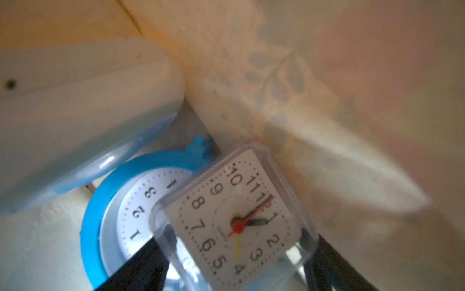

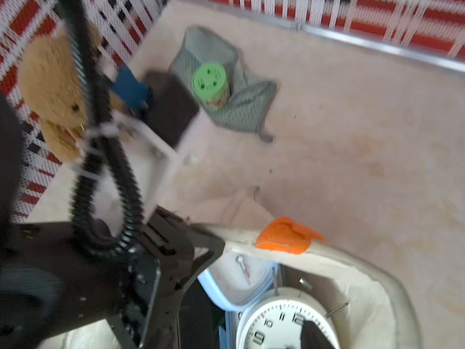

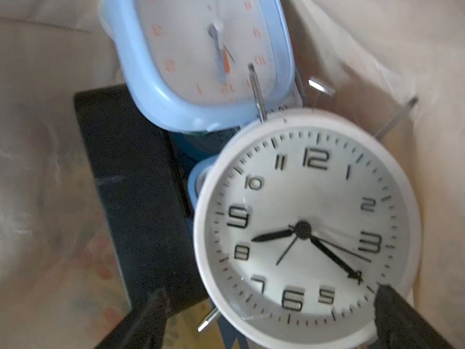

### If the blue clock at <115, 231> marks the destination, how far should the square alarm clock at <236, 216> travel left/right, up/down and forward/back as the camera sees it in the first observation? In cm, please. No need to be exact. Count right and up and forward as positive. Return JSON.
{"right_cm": -8, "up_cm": -3, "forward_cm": 4}

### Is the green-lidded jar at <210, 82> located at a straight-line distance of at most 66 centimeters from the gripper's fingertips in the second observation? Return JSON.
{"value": true}

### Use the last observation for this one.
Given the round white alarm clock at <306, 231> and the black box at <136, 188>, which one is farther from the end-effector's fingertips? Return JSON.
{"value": "black box"}

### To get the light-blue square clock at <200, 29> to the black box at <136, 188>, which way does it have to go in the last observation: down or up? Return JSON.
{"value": "down"}

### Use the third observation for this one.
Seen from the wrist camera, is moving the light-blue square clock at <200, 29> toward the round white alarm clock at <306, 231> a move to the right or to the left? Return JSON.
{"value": "right"}

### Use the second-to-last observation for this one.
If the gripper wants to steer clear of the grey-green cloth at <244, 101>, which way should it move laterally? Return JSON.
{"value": "left"}

